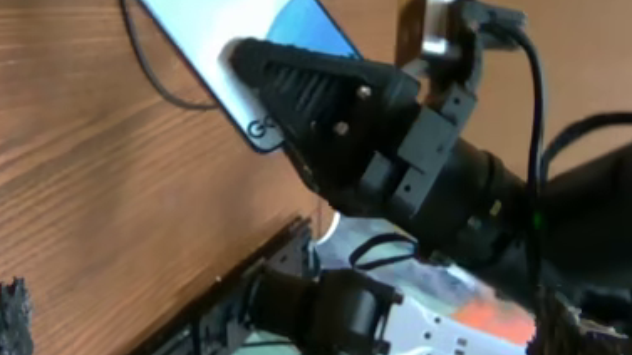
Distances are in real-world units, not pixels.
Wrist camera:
Q1. What's the length of the vector from pixel (321, 123) to pixel (465, 238)?
A1. 88 mm

Q2. Now find how far pixel (411, 191) is from pixel (103, 220).
A2. 268 mm

Q3. What's the distance to pixel (465, 238) from the camera position?
A3. 265 mm

Q4. i need the depth for pixel (411, 191)
A4. 232 mm

Q5. closer to camera: pixel (7, 104) or pixel (321, 123)?
A5. pixel (321, 123)

Q6. Depth of pixel (264, 64) from the viewer?
A6. 255 mm

Q7. Of pixel (237, 57) and pixel (103, 220), which is a longer way from the camera?
A7. pixel (103, 220)

